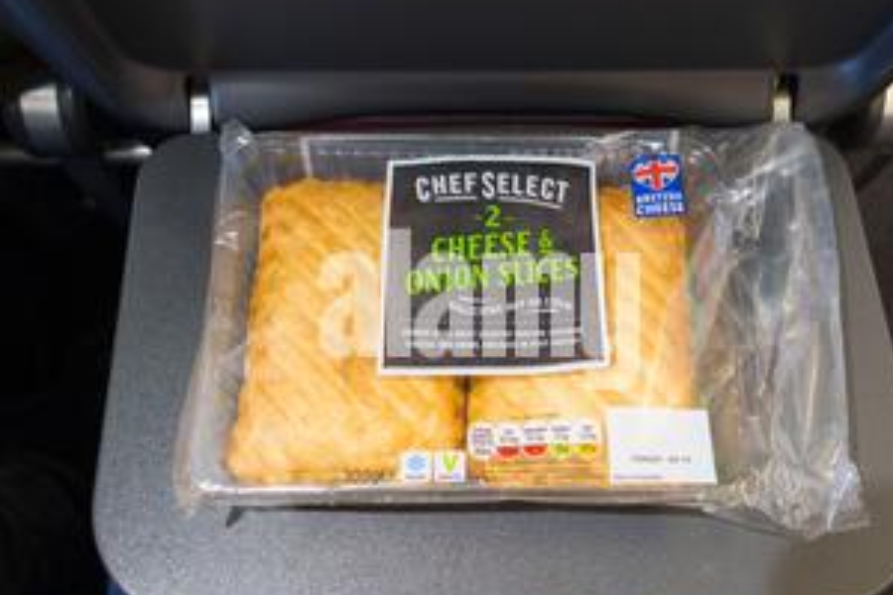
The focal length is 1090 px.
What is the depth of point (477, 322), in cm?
48.9
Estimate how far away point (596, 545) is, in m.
0.488
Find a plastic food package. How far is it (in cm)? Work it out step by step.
Position in the image: (528, 322)
Endpoints: (206, 322), (837, 328)
Apparent span = sqrt((837 - 206)^2 + (328 - 322)^2) = 631 px
Physical span ≈ 29.1 cm
Distance = focal length * physical span / apparent span = 1090 * 29.1 / 631 = 50.3 cm
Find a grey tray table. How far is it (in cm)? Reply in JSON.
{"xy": [453, 542], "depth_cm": 48.7}
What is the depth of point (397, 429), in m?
0.480
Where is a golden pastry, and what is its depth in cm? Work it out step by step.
Position in the image: (328, 352)
Endpoints: (308, 179), (343, 483)
Apparent span = sqrt((343 - 308)^2 + (483 - 179)^2) = 306 px
Physical span ≈ 13.8 cm
Distance = focal length * physical span / apparent span = 1090 * 13.8 / 306 = 49.2 cm
